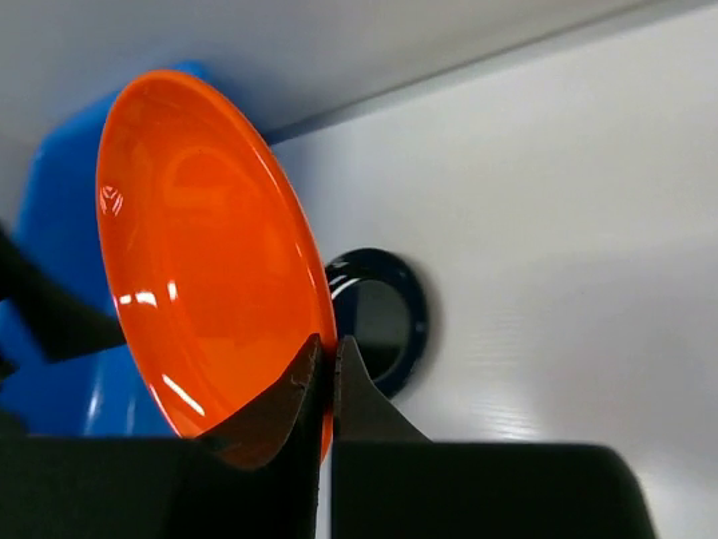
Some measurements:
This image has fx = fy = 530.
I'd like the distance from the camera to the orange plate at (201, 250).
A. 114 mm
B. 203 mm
B.
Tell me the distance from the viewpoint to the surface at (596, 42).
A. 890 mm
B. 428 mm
B.
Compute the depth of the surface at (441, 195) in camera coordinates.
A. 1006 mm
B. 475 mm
B.
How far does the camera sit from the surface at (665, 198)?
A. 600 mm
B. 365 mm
B.
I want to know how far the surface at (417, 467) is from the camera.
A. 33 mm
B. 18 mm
A.
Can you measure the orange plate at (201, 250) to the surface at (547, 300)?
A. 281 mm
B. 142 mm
A.
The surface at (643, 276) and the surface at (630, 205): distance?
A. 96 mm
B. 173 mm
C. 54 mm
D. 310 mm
C.
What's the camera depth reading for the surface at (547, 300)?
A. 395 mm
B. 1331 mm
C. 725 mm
A.
